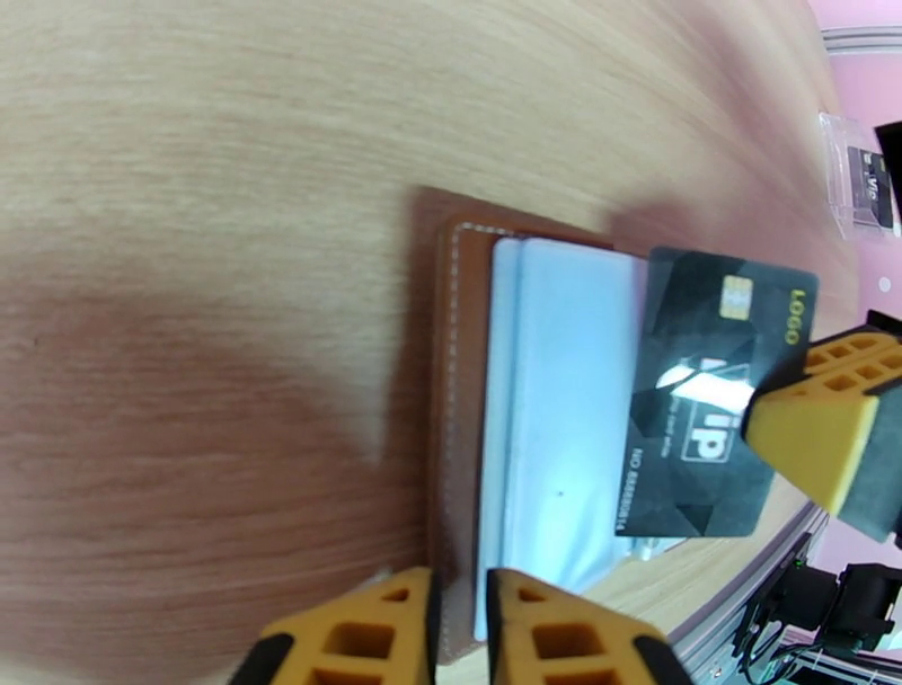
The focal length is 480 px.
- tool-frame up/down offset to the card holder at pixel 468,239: Up 6.1 centimetres.
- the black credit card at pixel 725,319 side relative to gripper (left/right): Right.
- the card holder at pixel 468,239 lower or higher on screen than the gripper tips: Higher.
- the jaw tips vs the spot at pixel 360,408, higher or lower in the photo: Lower.
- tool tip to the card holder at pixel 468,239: 7.1 centimetres.
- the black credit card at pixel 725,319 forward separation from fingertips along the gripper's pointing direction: 4.5 centimetres.
